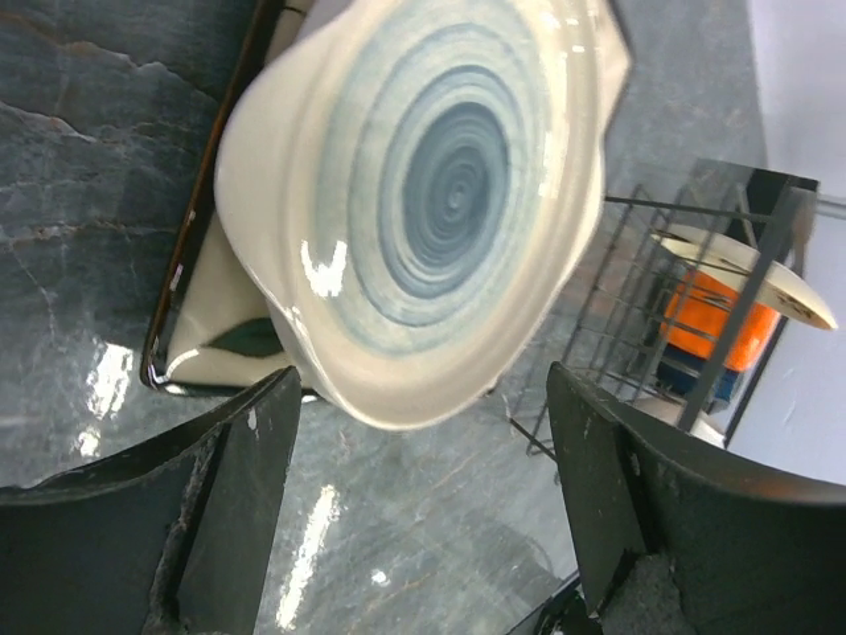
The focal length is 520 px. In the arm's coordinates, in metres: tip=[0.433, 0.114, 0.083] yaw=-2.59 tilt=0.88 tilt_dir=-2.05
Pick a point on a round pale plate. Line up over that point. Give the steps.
Round pale plate: at (785, 291)
Going straight down, the gripper lands at: (335, 335)
Offset right in the image ≈ 0.300 m
Offset up in the image ≈ -0.055 m (measured in the arm's xy plane; from this camera angle, the point appears above the landing spot)
Image right, in the arm's axes = (cos(yaw), sin(yaw)) = (cos(-2.59), sin(-2.59)) = (-0.852, -0.524)
Image up, in the arm's axes = (-sin(yaw), cos(yaw)) = (0.524, -0.852)
Move = offset right × image right + offset up × image up = 0.300 × (-0.852, -0.524) + (-0.055) × (0.524, -0.852) = (-0.284, -0.110) m
New position = tip + move = (0.433, 0.114) + (-0.284, -0.110) = (0.149, 0.004) m
Distance to move = √((-0.284)² + (-0.110)²) = 0.305 m
Lined up before moving (within 0.02 m)? 0.305 ≥ 0.02, so no
